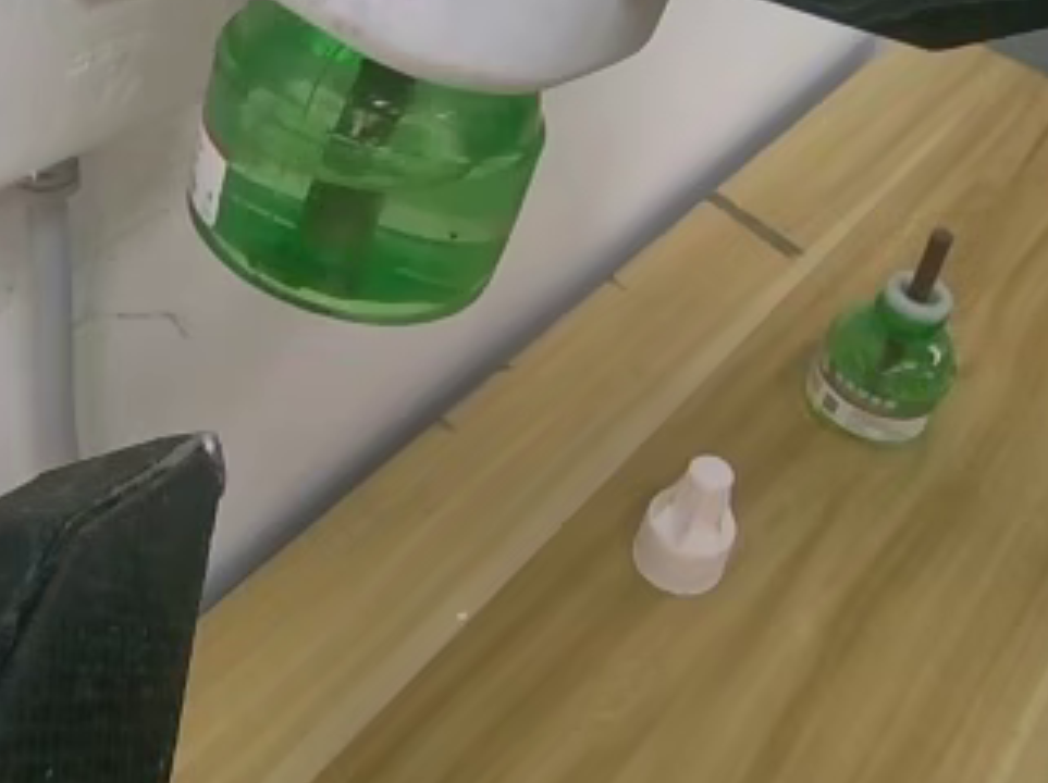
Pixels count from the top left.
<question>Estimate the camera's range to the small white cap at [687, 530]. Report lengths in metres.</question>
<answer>Estimated at 0.344 metres.</answer>
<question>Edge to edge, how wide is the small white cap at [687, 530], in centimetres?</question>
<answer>It's about 2.4 centimetres across.</answer>
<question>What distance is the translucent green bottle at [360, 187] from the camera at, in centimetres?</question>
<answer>I'd say 13.8 centimetres.</answer>
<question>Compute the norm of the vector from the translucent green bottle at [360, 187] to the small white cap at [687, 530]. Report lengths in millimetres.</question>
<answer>Looks like 222 millimetres.</answer>
